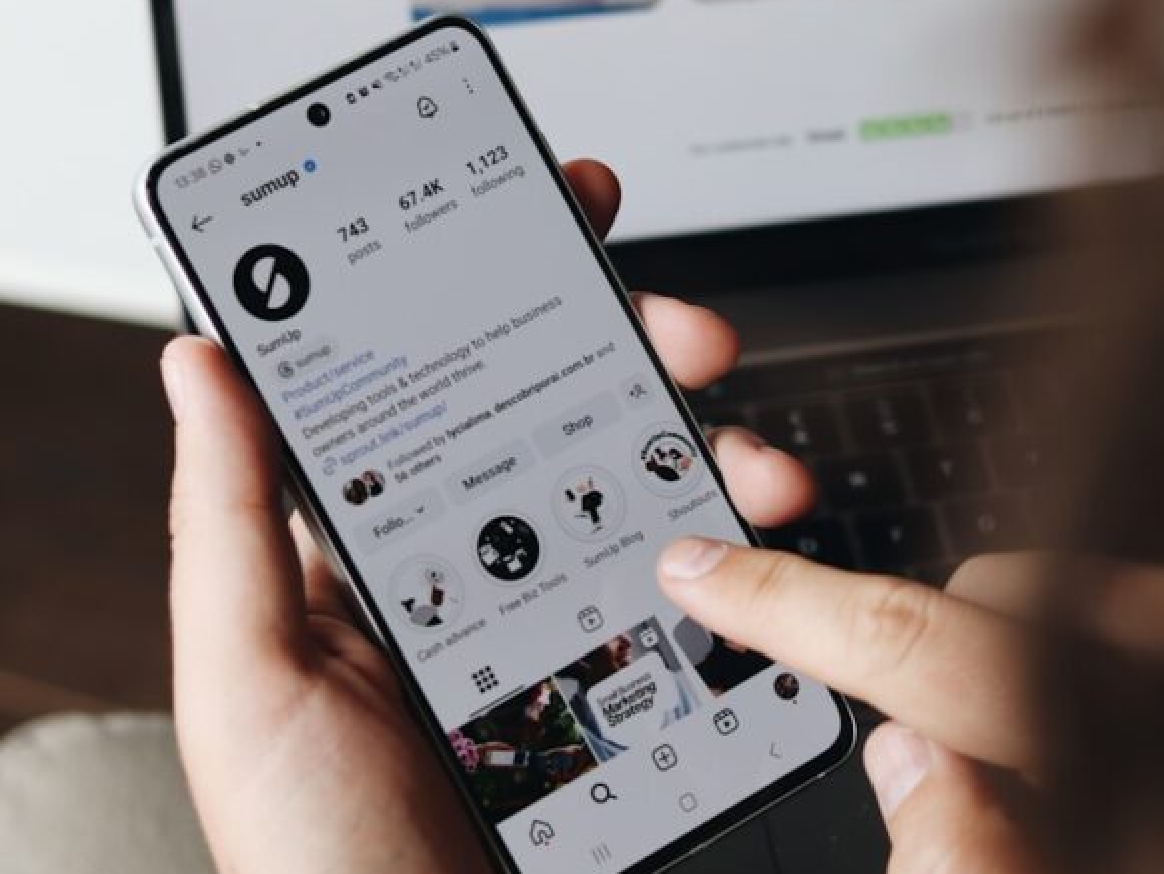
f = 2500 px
A grasp on the smartphone seen at x=489, y=458 requires a jaw opening of about seven centimetres.
A ruler laid along the smartphone seen at x=489, y=458 would read about fifteen centimetres.
The estimated depth of the smartphone seen at x=489, y=458 from the camera is forty-four centimetres.
